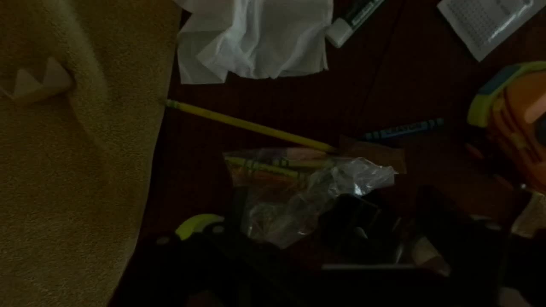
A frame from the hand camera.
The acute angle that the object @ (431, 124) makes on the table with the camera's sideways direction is 11°.
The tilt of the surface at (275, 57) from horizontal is 9°.
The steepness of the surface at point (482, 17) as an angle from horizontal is 5°.
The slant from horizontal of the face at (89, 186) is 4°.
